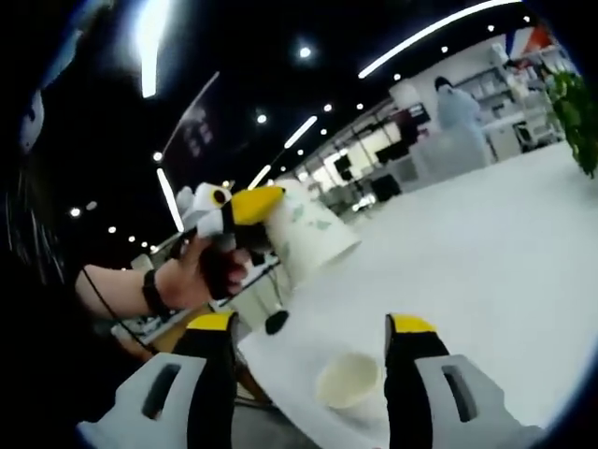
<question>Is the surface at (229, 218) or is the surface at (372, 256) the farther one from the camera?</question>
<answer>The surface at (372, 256)</answer>
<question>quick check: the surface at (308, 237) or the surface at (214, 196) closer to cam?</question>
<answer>The surface at (308, 237)</answer>
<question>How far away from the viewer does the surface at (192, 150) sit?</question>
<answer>0.65 metres</answer>
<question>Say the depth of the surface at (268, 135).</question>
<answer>4.00 metres</answer>
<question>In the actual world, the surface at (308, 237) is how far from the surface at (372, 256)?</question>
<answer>0.55 metres</answer>
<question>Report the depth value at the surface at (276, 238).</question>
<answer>0.16 metres</answer>
